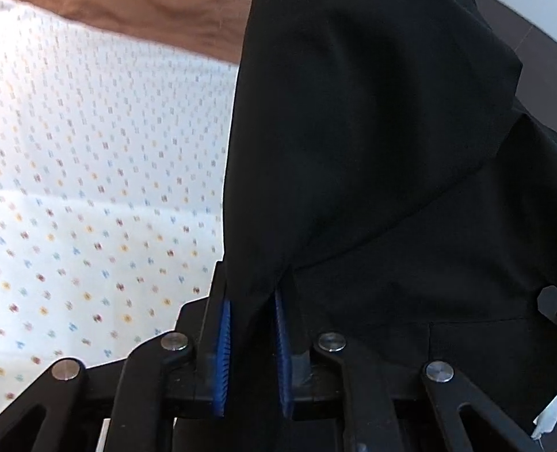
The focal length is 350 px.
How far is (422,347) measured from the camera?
17.0 centimetres

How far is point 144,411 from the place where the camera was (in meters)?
0.057

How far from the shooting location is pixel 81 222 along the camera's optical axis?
1.141 feet

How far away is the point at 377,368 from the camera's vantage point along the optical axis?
0.072 metres

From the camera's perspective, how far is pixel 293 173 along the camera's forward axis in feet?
0.367

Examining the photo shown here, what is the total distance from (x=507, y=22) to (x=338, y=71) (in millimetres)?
1847

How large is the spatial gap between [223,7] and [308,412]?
880 millimetres

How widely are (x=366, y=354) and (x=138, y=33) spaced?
79.4 centimetres

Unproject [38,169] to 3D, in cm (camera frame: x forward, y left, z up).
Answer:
(35.4, 29.2, 6.1)

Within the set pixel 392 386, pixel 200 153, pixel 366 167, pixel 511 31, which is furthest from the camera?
pixel 511 31

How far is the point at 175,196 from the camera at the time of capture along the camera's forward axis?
1.461 ft

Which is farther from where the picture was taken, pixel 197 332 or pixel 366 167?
pixel 366 167

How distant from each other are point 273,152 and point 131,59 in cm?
63.0

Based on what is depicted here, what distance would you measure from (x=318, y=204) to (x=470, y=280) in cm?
13.3

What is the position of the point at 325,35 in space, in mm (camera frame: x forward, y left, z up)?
(109, -18, 66)

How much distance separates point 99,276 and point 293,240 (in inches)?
11.08

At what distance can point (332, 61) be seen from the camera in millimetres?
112

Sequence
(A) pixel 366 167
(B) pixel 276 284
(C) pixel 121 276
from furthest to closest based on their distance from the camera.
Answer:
(C) pixel 121 276
(A) pixel 366 167
(B) pixel 276 284

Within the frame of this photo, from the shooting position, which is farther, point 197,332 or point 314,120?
point 314,120

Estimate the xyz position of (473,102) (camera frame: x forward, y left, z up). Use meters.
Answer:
(0.142, -0.094, 0.055)

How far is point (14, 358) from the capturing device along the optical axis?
22.8cm

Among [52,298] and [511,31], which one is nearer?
[52,298]

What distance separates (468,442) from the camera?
0.165 ft
